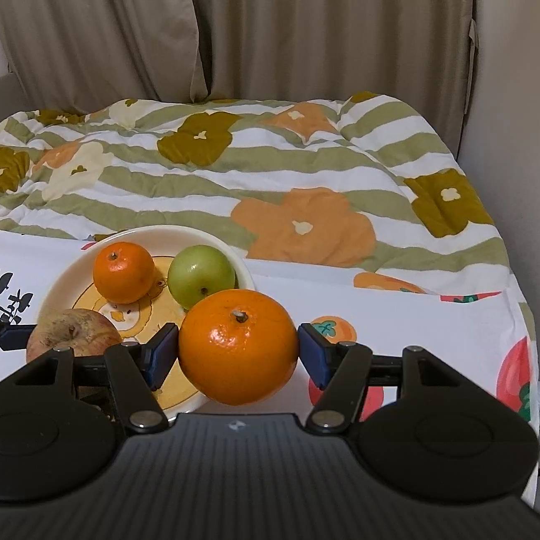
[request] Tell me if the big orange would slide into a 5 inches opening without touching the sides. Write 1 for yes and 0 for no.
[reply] 1
